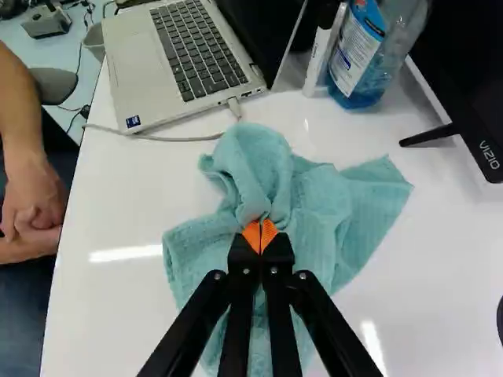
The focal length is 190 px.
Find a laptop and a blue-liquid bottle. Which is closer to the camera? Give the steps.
Laptop: at (182, 56), depth ≈ 30.8 cm
Blue-liquid bottle: at (381, 29), depth ≈ 18.9 cm
Compare the depths: 18.9 < 30.8
Closer: blue-liquid bottle
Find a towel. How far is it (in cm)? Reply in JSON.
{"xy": [335, 215], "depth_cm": 19.3}
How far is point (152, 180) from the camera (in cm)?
24.1
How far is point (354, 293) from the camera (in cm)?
19.5
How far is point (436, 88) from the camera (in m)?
0.24
